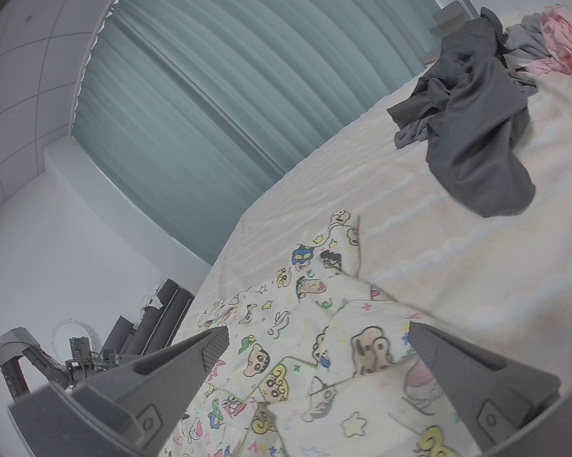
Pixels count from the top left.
(1) How far from the camera would you say the spot at (355, 242) is?
Options: 8.1 centimeters | 25.0 centimeters | 14.3 centimeters
Solution: 25.0 centimeters
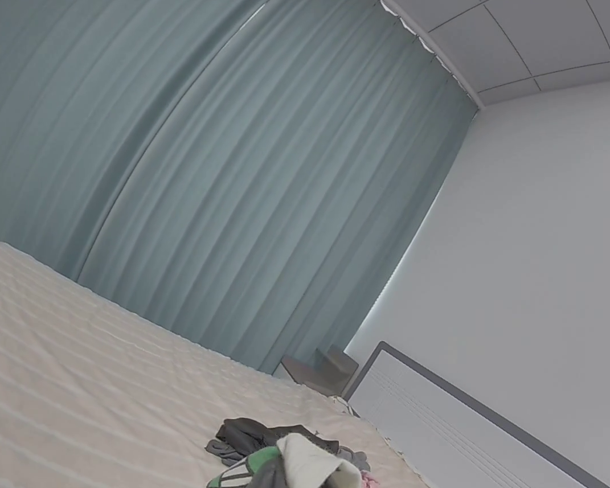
(2) How far from the camera would you say the spot at (209, 279) is?
Options: 155.5 centimeters | 106.9 centimeters
Solution: 155.5 centimeters
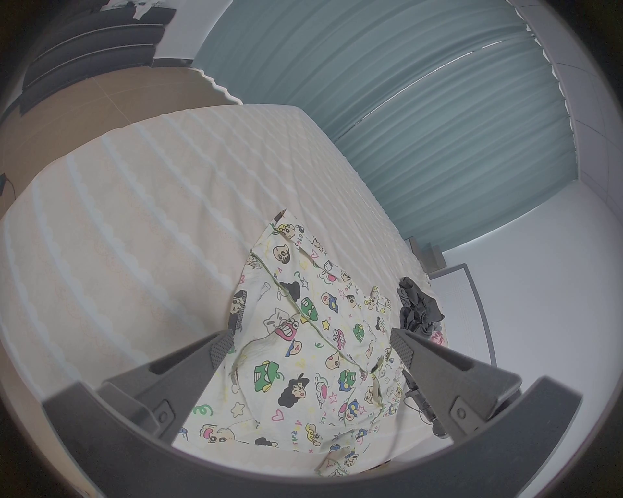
(3) How far from the camera would you say the spot at (240, 277) is?
Options: 24.9 centimeters | 7.9 centimeters | 14.0 centimeters
Solution: 24.9 centimeters
